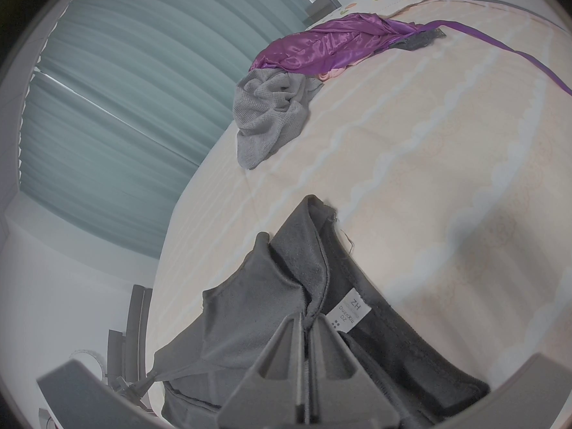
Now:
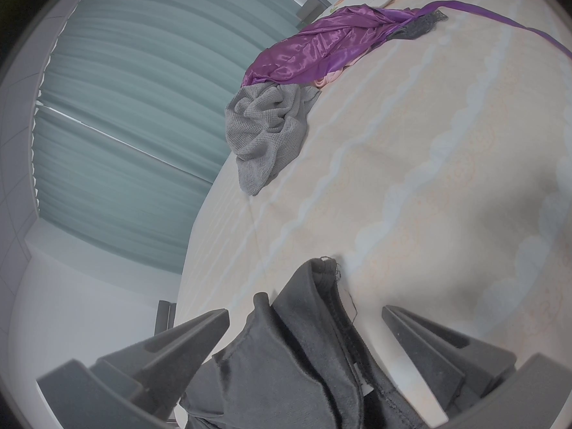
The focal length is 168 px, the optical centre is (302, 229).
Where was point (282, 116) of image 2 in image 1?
[288, 99]
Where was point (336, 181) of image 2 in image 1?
[335, 152]
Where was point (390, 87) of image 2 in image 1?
[385, 86]
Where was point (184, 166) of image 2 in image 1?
[172, 146]
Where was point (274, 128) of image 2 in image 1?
[280, 109]
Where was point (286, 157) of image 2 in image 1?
[288, 134]
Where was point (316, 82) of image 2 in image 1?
[320, 75]
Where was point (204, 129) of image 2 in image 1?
[197, 111]
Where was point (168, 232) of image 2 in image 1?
[149, 214]
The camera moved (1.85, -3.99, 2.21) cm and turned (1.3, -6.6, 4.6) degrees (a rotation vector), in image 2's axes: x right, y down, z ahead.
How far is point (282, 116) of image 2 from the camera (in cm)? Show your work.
In image 1: (288, 99)
Lens distortion: too large to triangulate
Estimated depth ~ 22.8 cm
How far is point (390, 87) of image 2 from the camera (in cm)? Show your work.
In image 1: (385, 86)
Lens distortion: too large to triangulate
Estimated depth ~ 13.2 cm
